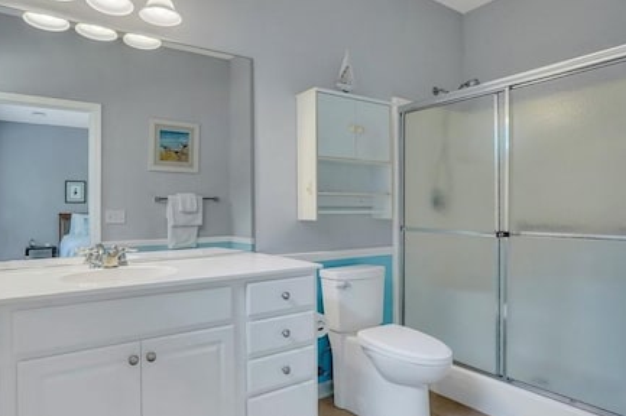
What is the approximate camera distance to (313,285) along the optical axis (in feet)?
5.67

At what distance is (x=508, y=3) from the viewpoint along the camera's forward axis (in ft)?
9.78

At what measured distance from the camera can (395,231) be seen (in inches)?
111

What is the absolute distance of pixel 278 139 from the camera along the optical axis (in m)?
2.26

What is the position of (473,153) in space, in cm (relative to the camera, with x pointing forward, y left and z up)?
(252, -94, 32)

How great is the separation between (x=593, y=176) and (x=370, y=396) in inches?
60.2

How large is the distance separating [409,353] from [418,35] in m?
2.17

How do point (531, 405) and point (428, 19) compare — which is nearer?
point (531, 405)

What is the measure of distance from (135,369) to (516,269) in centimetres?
199

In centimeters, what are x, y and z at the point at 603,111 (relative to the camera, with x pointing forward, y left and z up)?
(204, -135, 45)

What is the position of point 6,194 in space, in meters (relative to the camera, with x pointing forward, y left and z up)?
(1.49, 1.17, 0.05)

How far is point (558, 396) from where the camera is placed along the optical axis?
6.86 ft

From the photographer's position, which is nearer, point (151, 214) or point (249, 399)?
point (249, 399)

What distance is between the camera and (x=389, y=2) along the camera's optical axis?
2794 mm

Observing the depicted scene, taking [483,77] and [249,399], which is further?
[483,77]

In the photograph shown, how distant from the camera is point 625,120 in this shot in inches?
77.8

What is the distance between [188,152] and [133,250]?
1.74 ft

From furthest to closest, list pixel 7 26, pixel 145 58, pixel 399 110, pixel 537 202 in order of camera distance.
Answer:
pixel 399 110 > pixel 537 202 > pixel 145 58 > pixel 7 26

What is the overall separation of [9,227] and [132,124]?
25.3 inches

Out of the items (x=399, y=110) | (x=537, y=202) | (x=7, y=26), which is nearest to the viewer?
(x=7, y=26)

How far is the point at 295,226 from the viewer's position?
233 cm

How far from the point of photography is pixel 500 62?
9.98 feet

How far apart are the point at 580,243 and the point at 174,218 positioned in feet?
6.48
